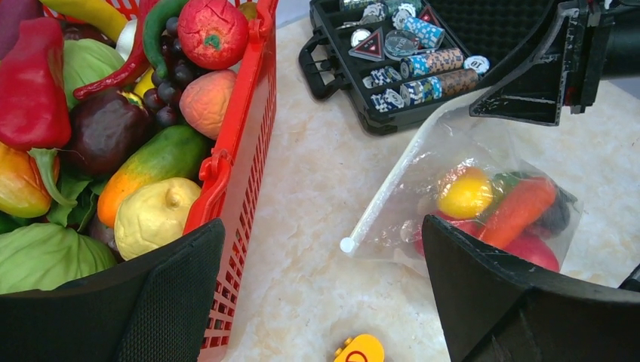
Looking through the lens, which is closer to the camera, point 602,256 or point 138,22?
point 138,22

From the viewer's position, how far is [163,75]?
0.300 meters

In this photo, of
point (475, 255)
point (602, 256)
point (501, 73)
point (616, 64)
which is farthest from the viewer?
point (602, 256)

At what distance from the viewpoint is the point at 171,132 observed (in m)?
0.300

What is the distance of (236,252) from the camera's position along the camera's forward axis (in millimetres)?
351

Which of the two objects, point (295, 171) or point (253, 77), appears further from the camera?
point (295, 171)

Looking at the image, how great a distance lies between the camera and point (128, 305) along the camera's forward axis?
2.89 inches

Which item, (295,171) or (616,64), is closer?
(616,64)

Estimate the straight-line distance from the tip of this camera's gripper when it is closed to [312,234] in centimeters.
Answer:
30.5

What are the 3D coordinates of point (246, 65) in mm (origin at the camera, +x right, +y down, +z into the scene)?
(-67, -98, 278)

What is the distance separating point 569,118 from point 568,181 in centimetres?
13.8

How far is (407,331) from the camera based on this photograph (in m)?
0.389

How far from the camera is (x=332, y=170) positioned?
0.503m

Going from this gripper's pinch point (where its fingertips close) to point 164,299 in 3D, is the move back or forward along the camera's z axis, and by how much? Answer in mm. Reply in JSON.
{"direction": "back", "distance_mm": 59}

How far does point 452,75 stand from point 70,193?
515 millimetres

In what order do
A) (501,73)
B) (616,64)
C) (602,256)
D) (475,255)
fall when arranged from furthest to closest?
(602,256), (501,73), (616,64), (475,255)

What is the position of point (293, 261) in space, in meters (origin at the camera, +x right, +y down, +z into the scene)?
(-0.042, 0.106, 0.430)

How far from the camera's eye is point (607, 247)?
44.2 cm

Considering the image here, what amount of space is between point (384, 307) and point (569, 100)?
29.3 cm

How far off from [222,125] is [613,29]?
308 millimetres

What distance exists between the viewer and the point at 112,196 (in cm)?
26.8

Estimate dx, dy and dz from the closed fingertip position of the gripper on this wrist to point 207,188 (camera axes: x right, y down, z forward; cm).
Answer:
(-7.8, -1.4, 6.7)

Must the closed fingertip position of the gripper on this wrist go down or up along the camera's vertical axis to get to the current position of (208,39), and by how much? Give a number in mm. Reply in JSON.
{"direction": "up", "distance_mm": 139}

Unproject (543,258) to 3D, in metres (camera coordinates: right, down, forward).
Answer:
(0.225, 0.080, 0.334)

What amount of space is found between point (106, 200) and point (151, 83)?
0.131 metres

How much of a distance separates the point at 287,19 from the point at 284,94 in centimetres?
22.3

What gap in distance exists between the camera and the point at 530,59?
0.273 meters
